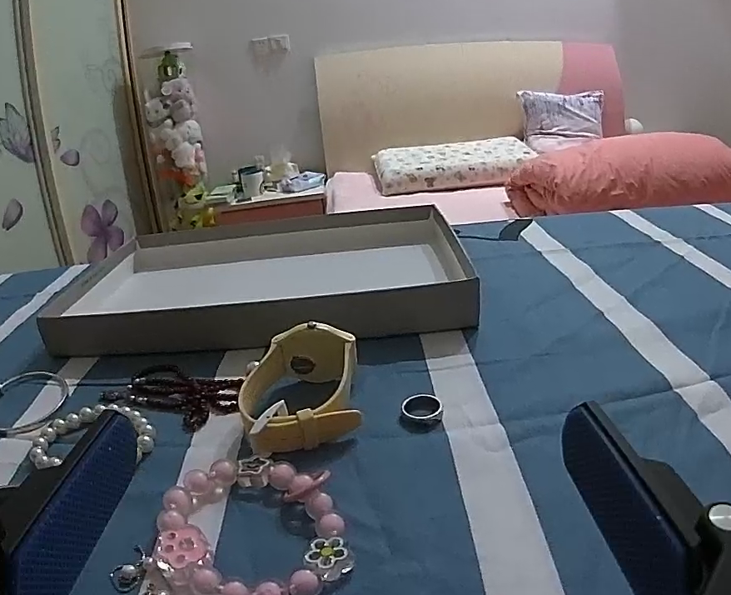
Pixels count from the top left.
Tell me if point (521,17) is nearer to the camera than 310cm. Yep.
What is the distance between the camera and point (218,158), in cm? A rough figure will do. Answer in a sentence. In this image, the depth of point (218,158) is roughly 230cm.
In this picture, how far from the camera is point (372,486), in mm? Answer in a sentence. The distance between the lens and point (372,486) is 216mm.
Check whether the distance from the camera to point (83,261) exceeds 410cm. Nope.
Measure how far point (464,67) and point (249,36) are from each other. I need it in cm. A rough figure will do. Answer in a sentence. As the crow flies, point (464,67) to point (249,36) is 100cm.
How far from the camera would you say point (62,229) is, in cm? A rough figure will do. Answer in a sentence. Along the camera's viewing axis, point (62,229) is 152cm out.
